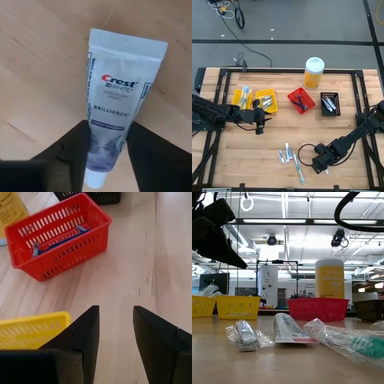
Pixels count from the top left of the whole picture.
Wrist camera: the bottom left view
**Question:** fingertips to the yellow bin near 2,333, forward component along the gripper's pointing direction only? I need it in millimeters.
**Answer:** approximately 76 millimeters

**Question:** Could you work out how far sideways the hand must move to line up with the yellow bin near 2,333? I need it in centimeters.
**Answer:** 12.0 centimeters left

